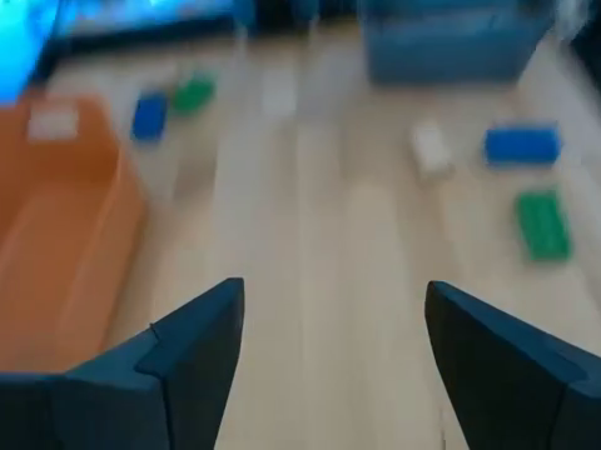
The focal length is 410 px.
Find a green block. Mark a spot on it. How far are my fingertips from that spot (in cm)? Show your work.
Where the fingertips would meet: at (336, 299), depth ≈ 11.0 cm
Green block: at (539, 210), depth ≈ 35.1 cm
Forward = object depth - fingertip depth = 35.1 - 11.0 = 24.1 cm
Right of the fingertips ≈ 19.9 cm
Down from the fingertips ≈ -3.5 cm
Straight-line distance = √(forward² + right² + down²) = √(24.1² + 19.9² + (-3.5)²) = 31.4 cm
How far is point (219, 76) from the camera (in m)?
0.556
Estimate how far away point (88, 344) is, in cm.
32.0
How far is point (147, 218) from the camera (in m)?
0.437
